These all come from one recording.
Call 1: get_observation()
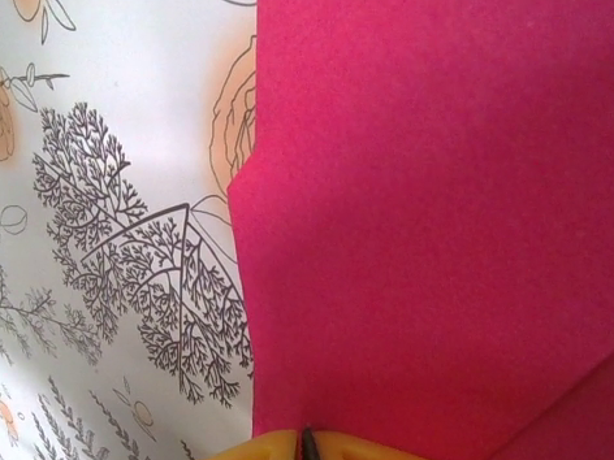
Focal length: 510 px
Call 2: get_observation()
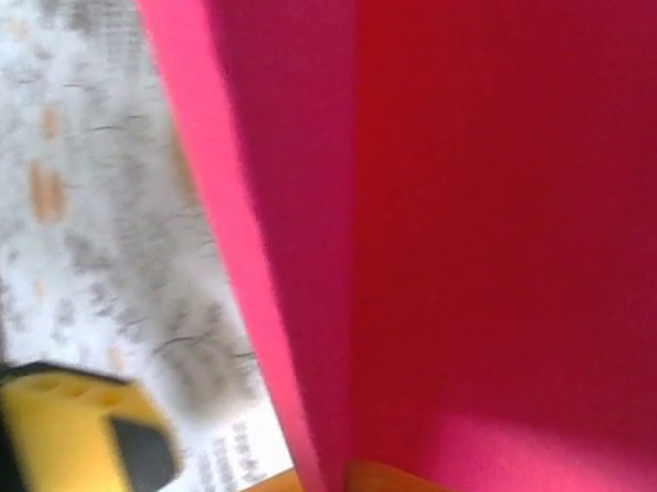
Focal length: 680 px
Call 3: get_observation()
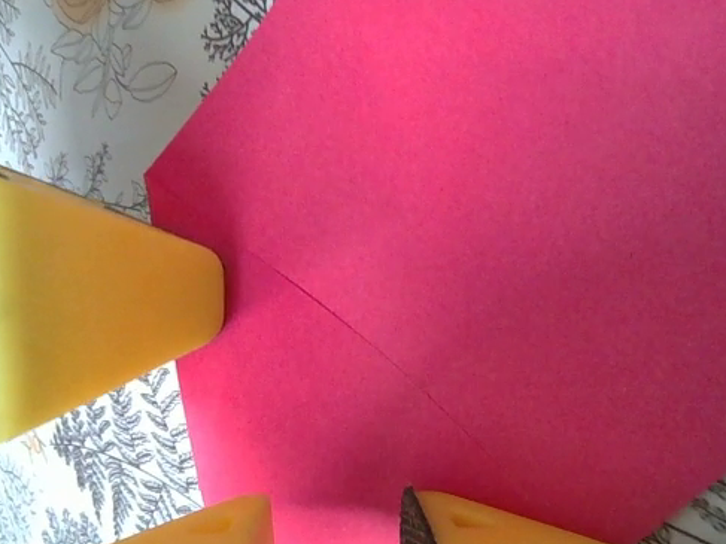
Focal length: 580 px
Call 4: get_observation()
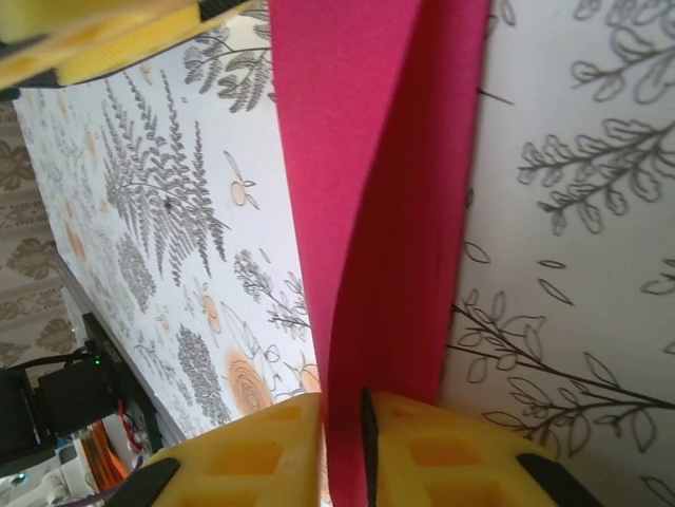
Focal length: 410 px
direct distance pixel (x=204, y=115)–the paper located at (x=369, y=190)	82 mm
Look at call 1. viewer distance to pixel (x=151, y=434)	132 mm
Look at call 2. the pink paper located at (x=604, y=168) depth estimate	107 mm
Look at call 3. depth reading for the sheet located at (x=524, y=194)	79 mm
